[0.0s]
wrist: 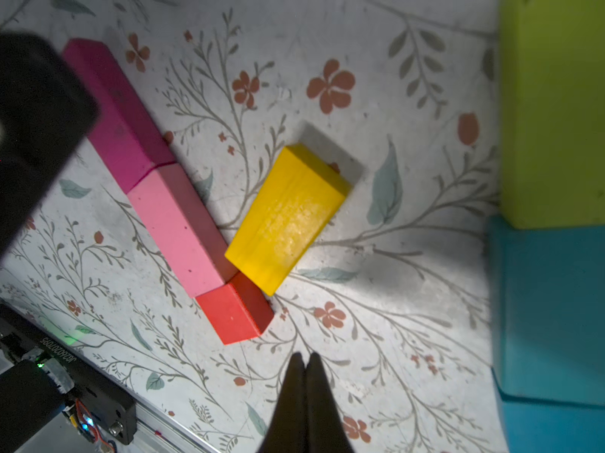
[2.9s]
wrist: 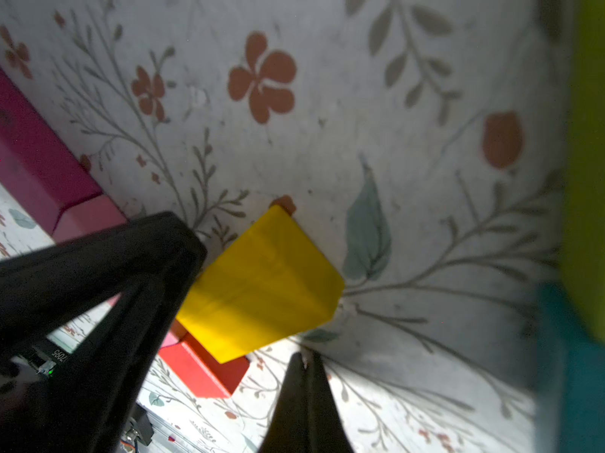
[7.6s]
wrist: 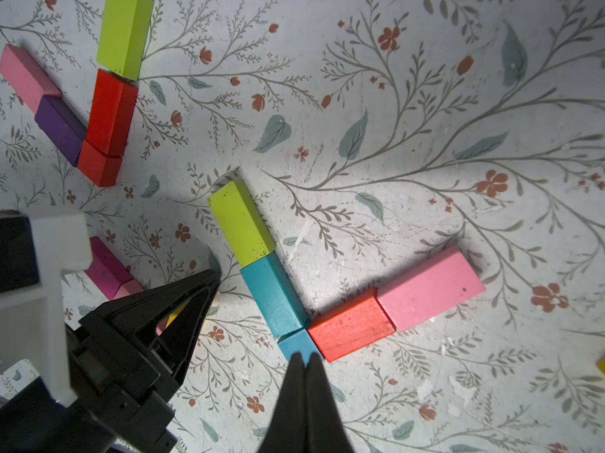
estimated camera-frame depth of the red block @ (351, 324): 7.3 inches.
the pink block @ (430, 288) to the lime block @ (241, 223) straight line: 5.5 inches.
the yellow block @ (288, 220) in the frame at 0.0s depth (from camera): 3.9 inches.
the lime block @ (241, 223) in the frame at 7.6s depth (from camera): 7.8 inches.
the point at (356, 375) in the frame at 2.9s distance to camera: 3.5 inches.
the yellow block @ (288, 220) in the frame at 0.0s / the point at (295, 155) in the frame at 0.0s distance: 0.9 inches.
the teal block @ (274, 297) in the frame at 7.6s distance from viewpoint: 8.0 inches.
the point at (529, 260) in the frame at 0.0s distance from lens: 2.9 inches.
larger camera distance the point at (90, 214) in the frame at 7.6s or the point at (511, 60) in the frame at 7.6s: The point at (90, 214) in the frame at 7.6s.
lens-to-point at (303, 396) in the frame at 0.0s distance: 2.9 inches.
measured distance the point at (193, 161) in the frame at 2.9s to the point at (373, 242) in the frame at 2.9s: 2.2 inches.
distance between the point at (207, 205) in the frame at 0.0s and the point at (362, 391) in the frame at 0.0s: 4.8 inches.
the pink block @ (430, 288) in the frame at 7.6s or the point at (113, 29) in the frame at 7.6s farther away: The point at (113, 29) in the frame at 7.6s.
